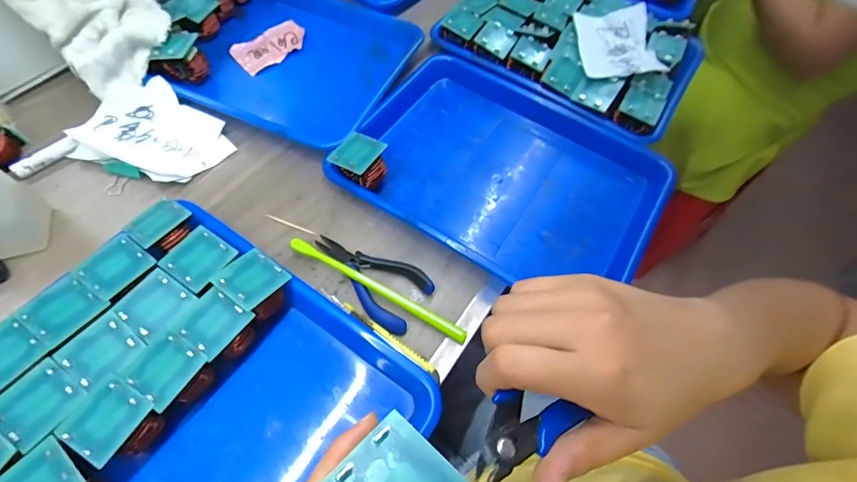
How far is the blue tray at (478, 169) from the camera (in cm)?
44.5
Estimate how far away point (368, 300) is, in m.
0.386
